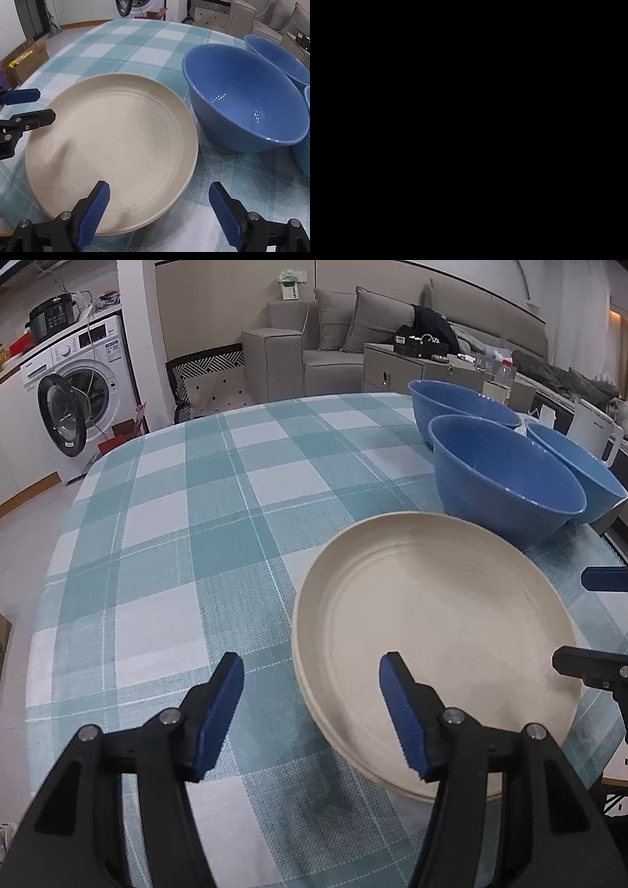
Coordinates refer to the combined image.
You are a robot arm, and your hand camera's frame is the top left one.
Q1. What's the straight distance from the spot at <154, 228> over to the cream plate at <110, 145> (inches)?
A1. 4.2 in

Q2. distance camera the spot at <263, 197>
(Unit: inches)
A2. 5.9 in

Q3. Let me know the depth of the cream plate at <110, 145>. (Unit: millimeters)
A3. 182 mm

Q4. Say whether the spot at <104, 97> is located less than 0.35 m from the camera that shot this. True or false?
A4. true

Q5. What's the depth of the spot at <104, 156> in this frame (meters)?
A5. 0.174 m

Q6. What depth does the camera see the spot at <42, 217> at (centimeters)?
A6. 13.2 cm

